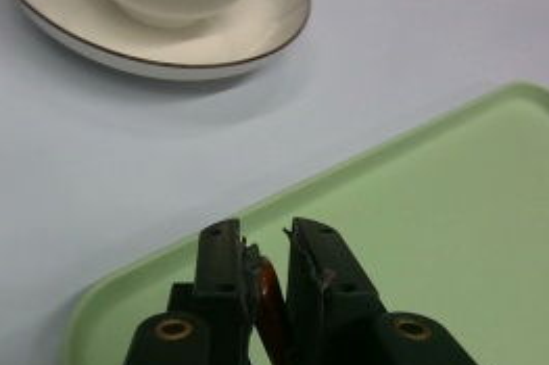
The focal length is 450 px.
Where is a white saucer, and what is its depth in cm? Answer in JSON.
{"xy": [211, 51], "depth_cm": 26.5}
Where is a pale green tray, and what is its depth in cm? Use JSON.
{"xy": [495, 213], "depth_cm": 26.4}
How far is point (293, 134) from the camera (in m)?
0.261
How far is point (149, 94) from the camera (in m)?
0.250
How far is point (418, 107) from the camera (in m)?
0.304
